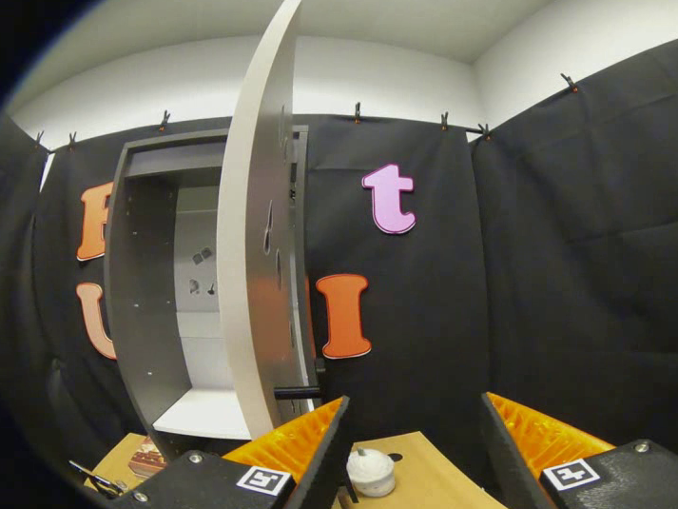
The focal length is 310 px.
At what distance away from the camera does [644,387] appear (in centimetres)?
40.3

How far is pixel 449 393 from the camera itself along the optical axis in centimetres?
93.6

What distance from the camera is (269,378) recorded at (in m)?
0.172

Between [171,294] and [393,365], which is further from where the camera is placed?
[393,365]

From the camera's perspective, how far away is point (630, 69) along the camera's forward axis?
16.59 inches

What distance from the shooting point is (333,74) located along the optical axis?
152.5 cm

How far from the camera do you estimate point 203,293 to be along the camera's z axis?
31.43 inches

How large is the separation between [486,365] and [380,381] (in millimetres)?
406

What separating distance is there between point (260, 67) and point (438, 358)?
1037mm

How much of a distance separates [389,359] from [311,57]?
6.202 ft

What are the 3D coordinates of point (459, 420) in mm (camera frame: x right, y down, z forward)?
(413, 715, 921)

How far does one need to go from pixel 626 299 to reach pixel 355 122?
1101mm

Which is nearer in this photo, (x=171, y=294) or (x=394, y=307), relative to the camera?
(x=171, y=294)

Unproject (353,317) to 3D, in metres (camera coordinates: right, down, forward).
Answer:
(0.040, 0.223, 0.941)

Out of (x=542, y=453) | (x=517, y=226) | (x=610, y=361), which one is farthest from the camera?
(x=517, y=226)

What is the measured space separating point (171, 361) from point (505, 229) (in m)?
1.159

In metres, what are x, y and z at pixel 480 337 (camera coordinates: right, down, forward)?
(0.499, 0.344, 0.977)

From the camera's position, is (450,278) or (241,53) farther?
(241,53)

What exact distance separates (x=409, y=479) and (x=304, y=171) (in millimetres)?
861

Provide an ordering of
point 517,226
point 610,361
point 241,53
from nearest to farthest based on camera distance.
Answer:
point 610,361
point 517,226
point 241,53

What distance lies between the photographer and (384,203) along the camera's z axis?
100.1cm

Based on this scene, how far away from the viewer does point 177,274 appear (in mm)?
792

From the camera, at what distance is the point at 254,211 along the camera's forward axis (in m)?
0.179
